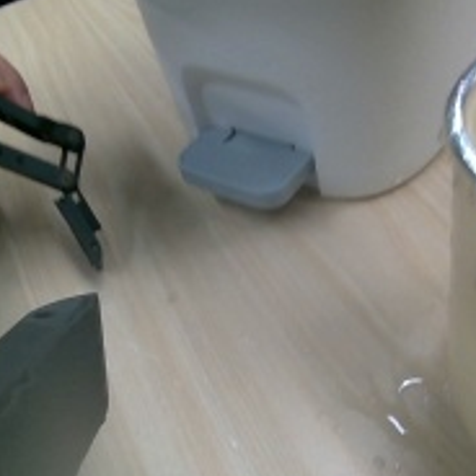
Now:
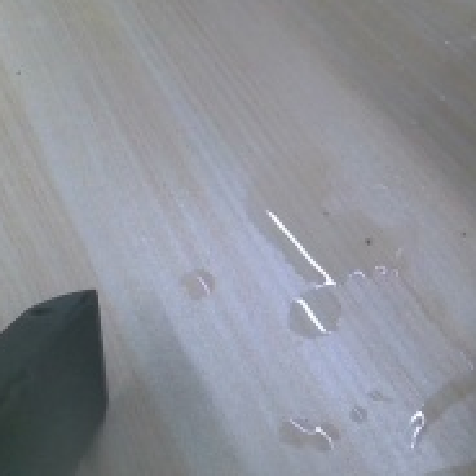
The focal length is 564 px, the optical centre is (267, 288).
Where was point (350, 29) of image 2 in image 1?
[339, 383]
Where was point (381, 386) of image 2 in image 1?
out of view
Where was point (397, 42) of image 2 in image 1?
[369, 393]
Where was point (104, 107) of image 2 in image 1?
[189, 457]
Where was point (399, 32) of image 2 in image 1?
[371, 384]
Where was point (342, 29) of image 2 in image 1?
[334, 383]
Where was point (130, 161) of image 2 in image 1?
out of view
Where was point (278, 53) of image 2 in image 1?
[293, 406]
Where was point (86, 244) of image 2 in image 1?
out of view
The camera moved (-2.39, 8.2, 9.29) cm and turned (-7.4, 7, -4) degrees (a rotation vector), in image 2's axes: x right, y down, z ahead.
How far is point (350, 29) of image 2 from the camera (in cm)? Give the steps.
Same point in image 1: (339, 383)
Lens distortion: small
With the camera's turn undone = (339, 383) rotated by (7.4, -7, 4) degrees = (265, 311)
Shift in y = 311 - 29 = 282 px
Pixels from centre = 311 - 288 = 23 px
Depth = (focal length * move down - pixels from centre * move ahead) / shift = (564 * 8.2 - 23 * 9.29) / 282 = (4624.8 - 213.67) / 282 = 4411.13 / 282 = 15.6 cm
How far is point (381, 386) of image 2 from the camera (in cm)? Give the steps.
Same point in image 1: out of view, so can't triangulate
Depth ≈ 10.5 cm
